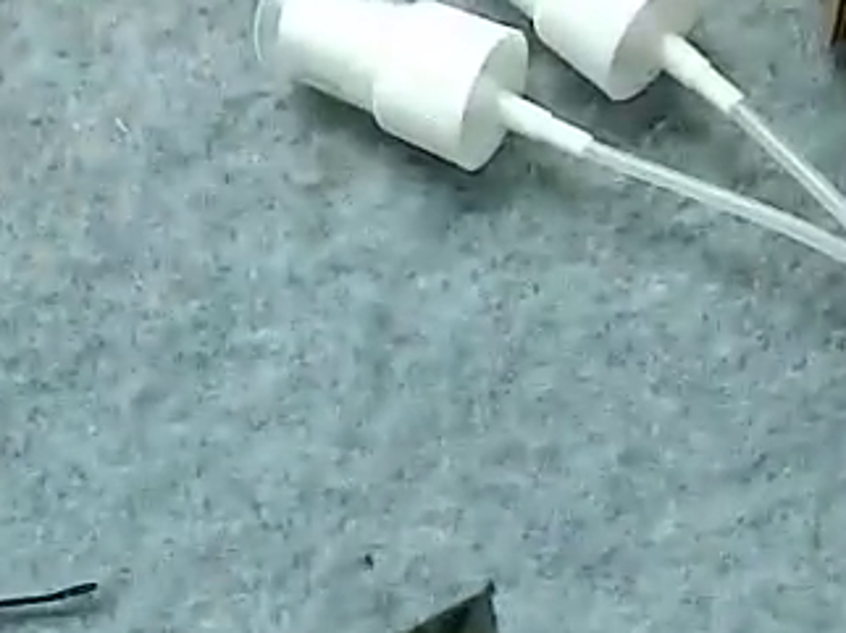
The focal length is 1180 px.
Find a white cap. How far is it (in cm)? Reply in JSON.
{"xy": [434, 69], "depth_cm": 18.3}
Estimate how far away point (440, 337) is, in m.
0.20
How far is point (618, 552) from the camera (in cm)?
19.1
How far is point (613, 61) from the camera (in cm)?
18.2
